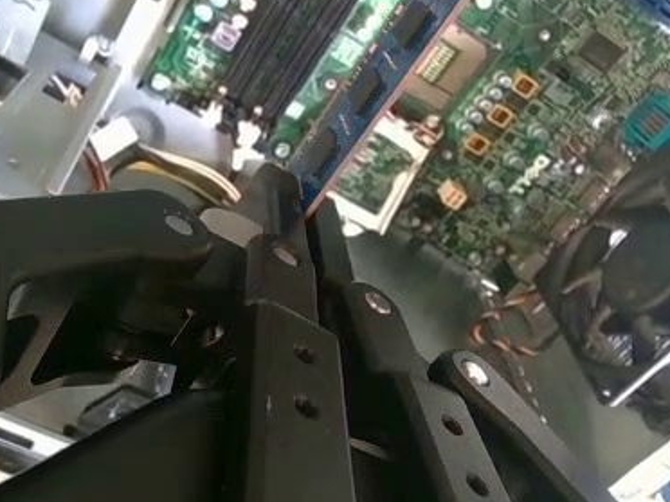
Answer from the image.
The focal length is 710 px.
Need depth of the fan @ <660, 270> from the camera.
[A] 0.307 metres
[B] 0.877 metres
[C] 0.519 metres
[A] 0.307 metres
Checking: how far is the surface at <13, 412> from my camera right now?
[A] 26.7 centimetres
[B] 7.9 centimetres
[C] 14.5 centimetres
[A] 26.7 centimetres
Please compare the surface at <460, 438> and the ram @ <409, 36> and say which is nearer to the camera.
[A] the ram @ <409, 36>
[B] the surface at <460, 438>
[B] the surface at <460, 438>
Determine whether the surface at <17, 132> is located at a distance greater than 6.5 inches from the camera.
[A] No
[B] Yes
[B] Yes
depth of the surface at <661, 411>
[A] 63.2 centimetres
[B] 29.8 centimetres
[B] 29.8 centimetres
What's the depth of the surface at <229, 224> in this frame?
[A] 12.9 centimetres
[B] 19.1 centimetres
[A] 12.9 centimetres
